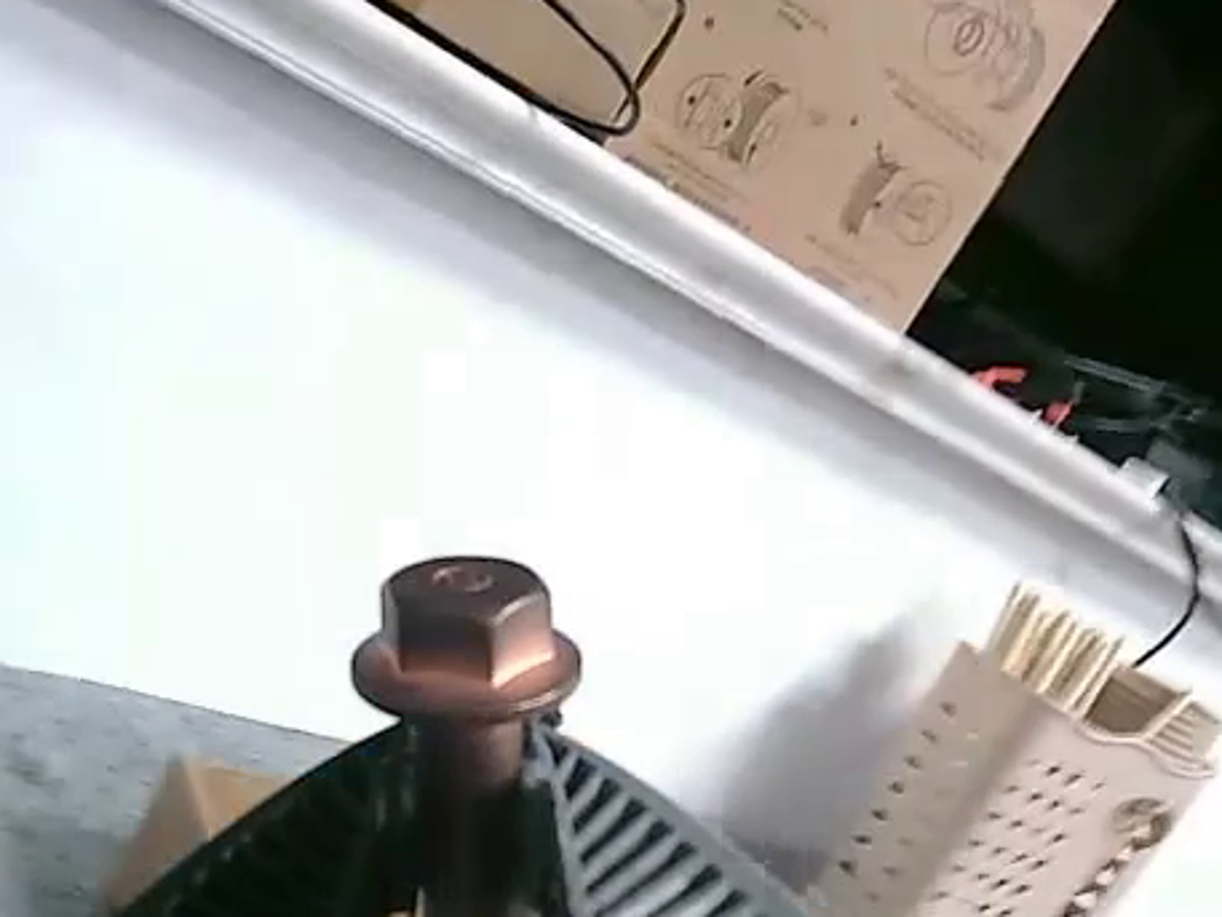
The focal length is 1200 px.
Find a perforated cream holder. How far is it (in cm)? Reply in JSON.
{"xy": [1017, 816], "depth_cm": 57.4}
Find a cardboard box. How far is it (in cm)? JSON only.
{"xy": [848, 89], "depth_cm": 51.2}
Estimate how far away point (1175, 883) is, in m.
0.840
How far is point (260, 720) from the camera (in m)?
0.524
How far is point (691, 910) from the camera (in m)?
0.101
